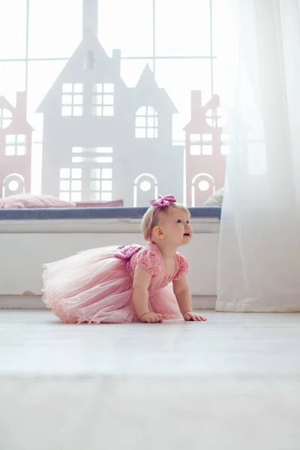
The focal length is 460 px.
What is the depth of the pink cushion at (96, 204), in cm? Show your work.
Edge pixels: (75, 206), (123, 203)
Physical size ≈ 30.6 cm
Size in pixels = sqrt((123 - 75)^2 + (206 - 203)^2) = 48 px
Depth = focal length * physical size / size in pixels = 460 * 30.6 / 48 = 293.2 cm
